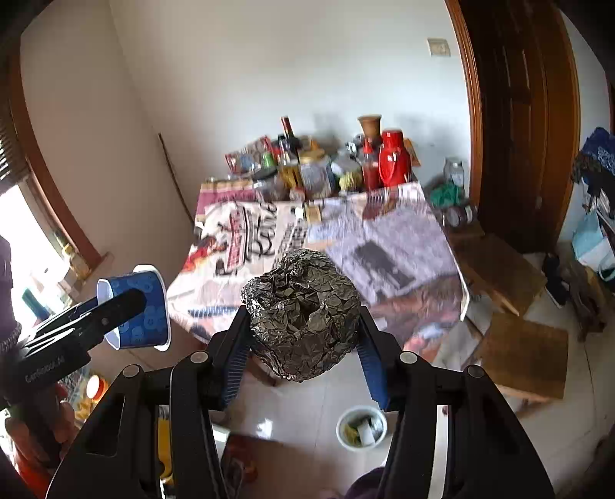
(1) Less than 43 cm between the lens and point (121, 122)? (Y/N)
Solution: N
(2) Find which of point (155, 194) and point (241, 237) lies farther from the camera.
Solution: Point (155, 194)
(3) From the camera, how far is point (460, 93)? Roughly is fine.
Solution: About 63 cm
(4) Along the viewing direction, how far away is point (264, 288)? Roughly is fine.
Solution: About 11 cm
(5) i need the depth for point (272, 171)
Roughly is fine.
Solution: About 73 cm
(6) If you stretched a string from point (155, 194) straight to point (377, 74), how long would it be? Roughly is fine.
Solution: About 111 cm
(7) What is the depth value of point (377, 74)? Roughly is fine.
Solution: About 68 cm
